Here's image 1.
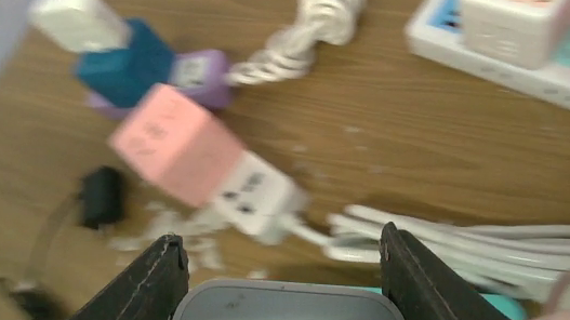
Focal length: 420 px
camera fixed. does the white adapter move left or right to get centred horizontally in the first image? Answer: right
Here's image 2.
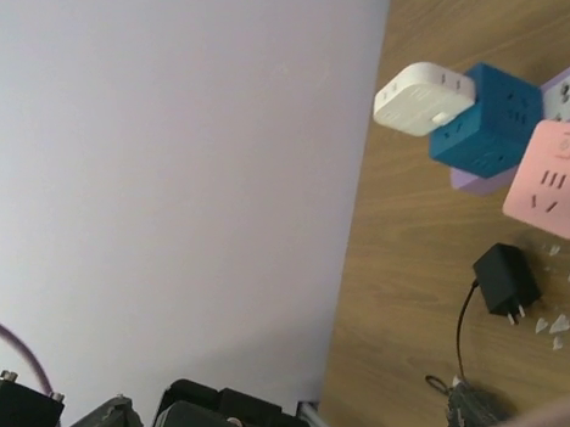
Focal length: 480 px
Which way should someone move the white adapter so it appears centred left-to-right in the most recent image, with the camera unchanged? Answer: left
